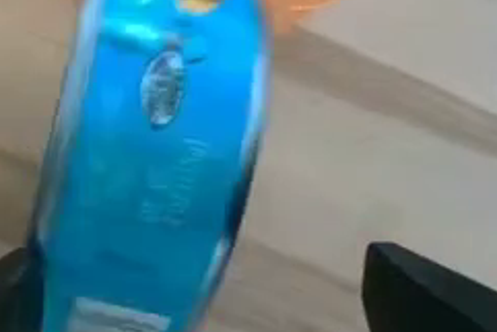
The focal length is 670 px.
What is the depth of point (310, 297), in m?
0.192
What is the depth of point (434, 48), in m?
0.224
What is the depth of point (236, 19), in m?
0.109
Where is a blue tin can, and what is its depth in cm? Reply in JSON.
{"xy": [155, 153], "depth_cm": 10.1}
